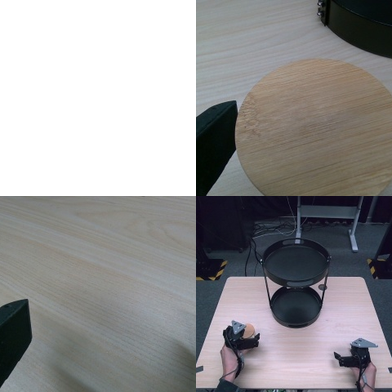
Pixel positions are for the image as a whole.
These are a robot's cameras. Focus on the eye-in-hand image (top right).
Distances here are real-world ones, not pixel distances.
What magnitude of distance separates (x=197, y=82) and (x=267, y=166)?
0.185m

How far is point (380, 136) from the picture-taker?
67mm

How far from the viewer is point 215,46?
24.8 cm

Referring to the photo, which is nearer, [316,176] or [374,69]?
[316,176]

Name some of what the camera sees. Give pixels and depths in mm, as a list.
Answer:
- round bamboo disc (320, 127): 73 mm

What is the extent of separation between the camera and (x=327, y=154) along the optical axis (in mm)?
66

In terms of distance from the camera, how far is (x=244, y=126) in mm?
77

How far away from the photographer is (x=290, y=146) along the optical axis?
0.070 m

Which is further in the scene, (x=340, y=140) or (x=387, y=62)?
(x=387, y=62)

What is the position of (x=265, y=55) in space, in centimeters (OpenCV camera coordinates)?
(-3.6, -5.3, 22.8)

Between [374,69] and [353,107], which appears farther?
[374,69]

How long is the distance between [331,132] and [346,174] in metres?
0.017

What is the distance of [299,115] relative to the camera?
7.7 centimetres

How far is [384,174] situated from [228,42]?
0.812ft

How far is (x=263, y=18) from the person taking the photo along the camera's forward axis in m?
0.276

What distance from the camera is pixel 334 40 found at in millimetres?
230

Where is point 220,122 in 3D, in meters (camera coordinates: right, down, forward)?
(-0.031, 0.010, 0.078)
